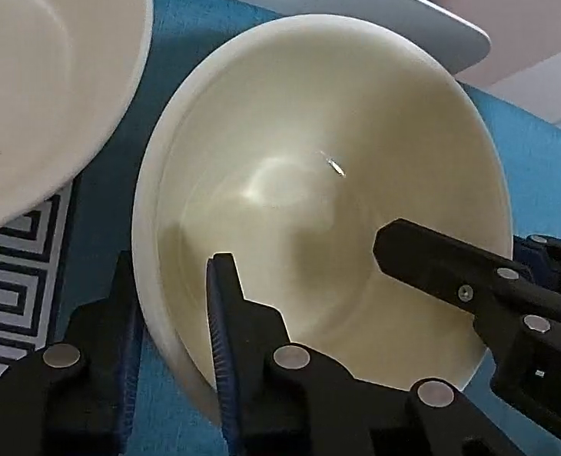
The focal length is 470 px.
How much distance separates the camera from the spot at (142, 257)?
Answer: Depth: 8.7 cm.
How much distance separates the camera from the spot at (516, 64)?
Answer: Depth: 50.2 cm.
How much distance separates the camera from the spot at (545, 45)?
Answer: Depth: 45.9 cm.
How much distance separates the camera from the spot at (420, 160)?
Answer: Depth: 13.8 cm.
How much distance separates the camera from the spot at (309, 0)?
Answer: Depth: 15.7 cm.
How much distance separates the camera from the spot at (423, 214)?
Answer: Depth: 14.2 cm.
